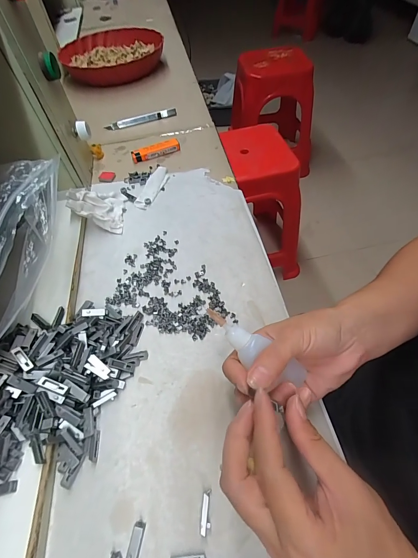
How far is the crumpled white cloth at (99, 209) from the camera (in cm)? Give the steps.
Endpoints: (65, 204), (124, 204)
Physical size ≈ 8.0 cm
Apparent size = 124 − 65 = 59 px
Focal length ≈ 290 px
Distance = focal length × physical size / apparent size = 290 × 8.0 / 59 = 39.3 cm
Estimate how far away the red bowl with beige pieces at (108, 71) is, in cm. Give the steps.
Endpoints: (58, 60), (163, 44)
Physical size ≈ 25.4 cm
Apparent size = √((163 − 58)² + (60 − 44)²) = 106 px
Distance = focal length × physical size / apparent size = 290 × 25.4 / 106 = 69.5 cm
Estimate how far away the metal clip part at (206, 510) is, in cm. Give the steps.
Endpoints: (205, 490), (205, 537)
Physical size ≈ 3.4 cm
Apparent size = 537 − 490 = 47 px
Distance = focal length × physical size / apparent size = 290 × 3.4 / 47 = 21.0 cm
